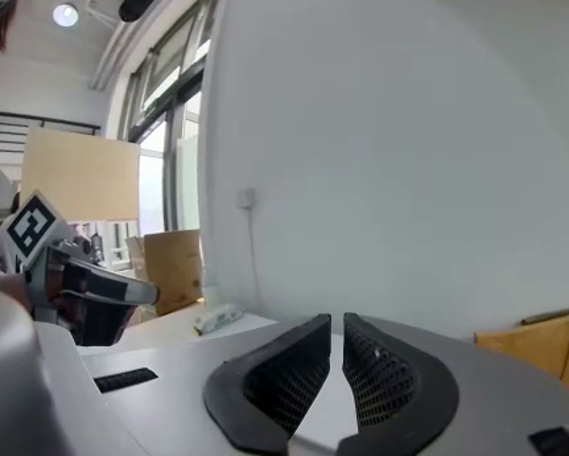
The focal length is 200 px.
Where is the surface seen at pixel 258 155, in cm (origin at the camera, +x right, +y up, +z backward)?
(-12.7, 32.5, -88.1)

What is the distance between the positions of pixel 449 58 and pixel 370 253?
29.66 inches

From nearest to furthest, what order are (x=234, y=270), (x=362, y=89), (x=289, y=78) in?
1. (x=362, y=89)
2. (x=289, y=78)
3. (x=234, y=270)

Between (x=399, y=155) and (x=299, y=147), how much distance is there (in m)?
0.386

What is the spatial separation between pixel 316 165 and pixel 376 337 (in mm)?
705

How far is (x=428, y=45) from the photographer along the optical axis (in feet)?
1.368

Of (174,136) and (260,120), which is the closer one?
(260,120)

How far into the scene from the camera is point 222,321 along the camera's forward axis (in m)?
0.746

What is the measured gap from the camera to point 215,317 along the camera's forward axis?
0.735m

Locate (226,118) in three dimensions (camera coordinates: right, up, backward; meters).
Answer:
(-0.334, 0.580, -1.004)

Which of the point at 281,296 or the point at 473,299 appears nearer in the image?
the point at 473,299

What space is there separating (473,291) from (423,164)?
0.441 m

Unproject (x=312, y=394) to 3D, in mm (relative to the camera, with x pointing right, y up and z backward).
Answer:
(9, -84, -84)

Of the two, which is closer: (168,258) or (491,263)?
(491,263)

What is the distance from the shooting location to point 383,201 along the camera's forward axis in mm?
581

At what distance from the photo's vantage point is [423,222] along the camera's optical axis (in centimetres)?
51.2

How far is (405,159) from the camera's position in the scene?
526mm

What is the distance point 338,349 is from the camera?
1.648 ft

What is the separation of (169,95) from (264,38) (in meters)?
1.642

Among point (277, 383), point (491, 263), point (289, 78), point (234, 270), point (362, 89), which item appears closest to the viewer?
point (277, 383)

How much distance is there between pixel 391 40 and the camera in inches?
19.26

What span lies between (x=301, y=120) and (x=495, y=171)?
72.1cm

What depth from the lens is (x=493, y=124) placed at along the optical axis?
34.7cm
